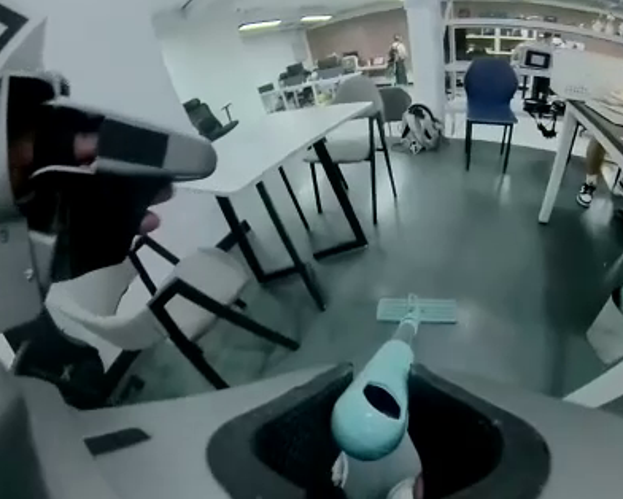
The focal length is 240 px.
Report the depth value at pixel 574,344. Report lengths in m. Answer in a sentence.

The estimated depth of pixel 574,344 from the camera is 0.535 metres.

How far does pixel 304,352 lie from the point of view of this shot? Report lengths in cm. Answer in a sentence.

The depth of pixel 304,352 is 103.1 centimetres.

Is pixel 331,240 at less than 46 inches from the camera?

no

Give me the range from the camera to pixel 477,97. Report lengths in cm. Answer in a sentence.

From the lens, pixel 477,97 is about 137.1 centimetres away.

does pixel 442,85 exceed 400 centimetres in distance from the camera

no

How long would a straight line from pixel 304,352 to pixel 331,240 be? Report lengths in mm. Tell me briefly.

Straight-line distance, pixel 304,352 to pixel 331,240: 693 millimetres.

